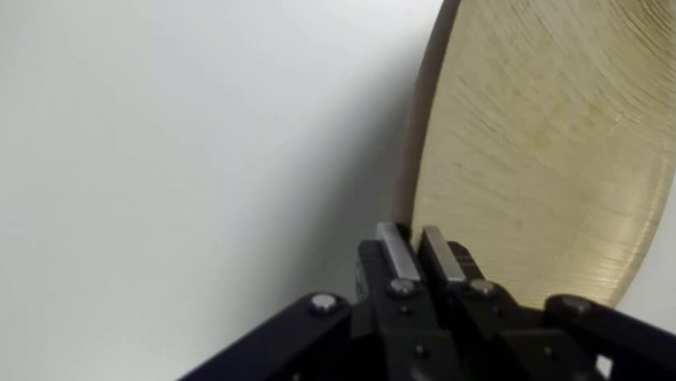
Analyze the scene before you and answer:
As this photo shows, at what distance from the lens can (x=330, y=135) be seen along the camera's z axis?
0.299 metres

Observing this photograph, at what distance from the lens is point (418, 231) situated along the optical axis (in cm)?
16.8

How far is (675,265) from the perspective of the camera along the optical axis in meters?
0.329

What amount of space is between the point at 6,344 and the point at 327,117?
0.663ft

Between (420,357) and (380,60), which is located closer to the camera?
(420,357)

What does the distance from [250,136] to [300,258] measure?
70 mm

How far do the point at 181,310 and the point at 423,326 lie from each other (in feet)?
0.666

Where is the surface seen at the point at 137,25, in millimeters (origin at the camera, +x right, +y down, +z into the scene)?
(-105, -86, 284)

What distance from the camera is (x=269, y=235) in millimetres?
292

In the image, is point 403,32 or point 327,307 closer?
point 327,307

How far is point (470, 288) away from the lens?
0.129m

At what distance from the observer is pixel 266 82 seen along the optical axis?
294mm

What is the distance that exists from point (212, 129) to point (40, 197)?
0.308 feet

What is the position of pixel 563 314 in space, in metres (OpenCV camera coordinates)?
(0.048, 0.027, 0.122)

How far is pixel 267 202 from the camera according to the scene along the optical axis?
292mm

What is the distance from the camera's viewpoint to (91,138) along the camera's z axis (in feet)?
0.914

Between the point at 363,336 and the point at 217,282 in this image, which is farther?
the point at 217,282

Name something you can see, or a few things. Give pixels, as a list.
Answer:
- plate (551,114)
